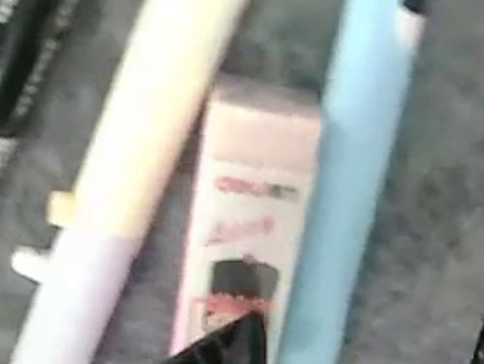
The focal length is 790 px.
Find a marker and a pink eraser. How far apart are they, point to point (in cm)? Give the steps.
Marker: at (6, 97), depth ~ 11.2 cm
Pink eraser: at (236, 254), depth ~ 11.6 cm
Offset across the image ~ 3.9 cm
Depth offset = 11.6 - 11.2 = 0.4 cm
Straight-line distance = sqrt(offset across the image**2 + depth offset**2) = sqrt(3.9**2 + 0.4**2) = 3.9 cm
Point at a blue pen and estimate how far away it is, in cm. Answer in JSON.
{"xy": [364, 97], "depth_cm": 11.1}
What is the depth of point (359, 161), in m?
0.12
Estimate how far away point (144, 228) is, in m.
0.12
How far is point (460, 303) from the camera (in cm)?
13.6
